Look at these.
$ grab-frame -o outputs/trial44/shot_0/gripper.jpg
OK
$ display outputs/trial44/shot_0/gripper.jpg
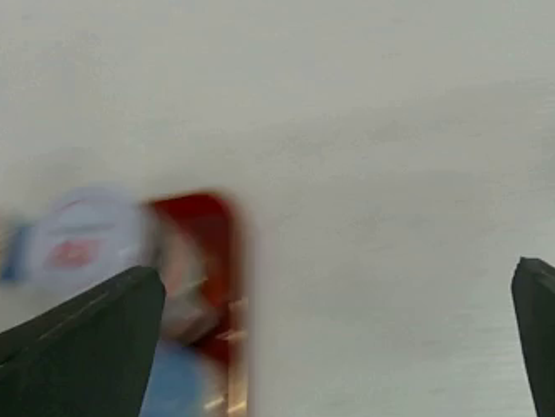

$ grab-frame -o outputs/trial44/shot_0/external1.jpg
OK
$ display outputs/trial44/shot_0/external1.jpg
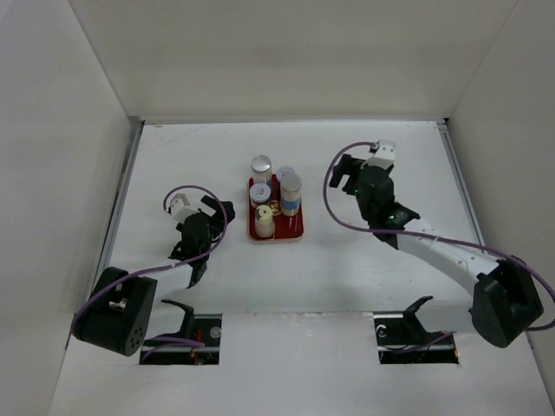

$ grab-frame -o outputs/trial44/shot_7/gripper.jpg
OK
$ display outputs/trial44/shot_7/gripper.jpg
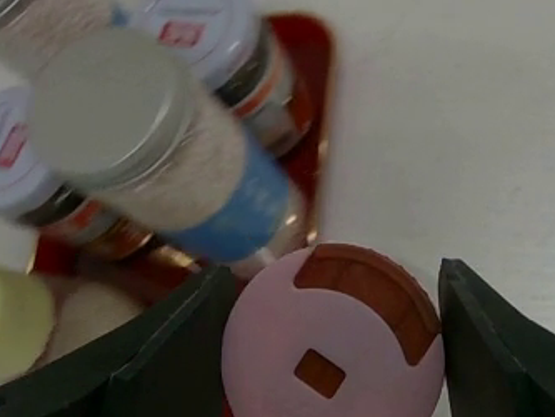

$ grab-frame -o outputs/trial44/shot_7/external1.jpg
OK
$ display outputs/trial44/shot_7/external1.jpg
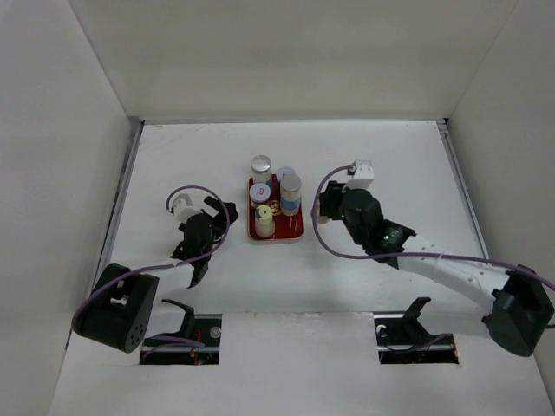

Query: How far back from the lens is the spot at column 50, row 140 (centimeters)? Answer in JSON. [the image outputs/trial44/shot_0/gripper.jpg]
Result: {"estimate_cm": 50.1}
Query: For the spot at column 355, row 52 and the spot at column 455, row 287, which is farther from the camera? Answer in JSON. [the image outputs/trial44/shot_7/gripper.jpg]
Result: {"estimate": "spot at column 355, row 52"}
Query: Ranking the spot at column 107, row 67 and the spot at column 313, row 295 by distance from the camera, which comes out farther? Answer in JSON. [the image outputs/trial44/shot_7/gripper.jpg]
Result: {"estimate": "spot at column 107, row 67"}
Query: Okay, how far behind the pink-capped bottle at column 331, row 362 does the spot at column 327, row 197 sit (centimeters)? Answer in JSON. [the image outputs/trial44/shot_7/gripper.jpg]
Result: {"estimate_cm": 22.4}
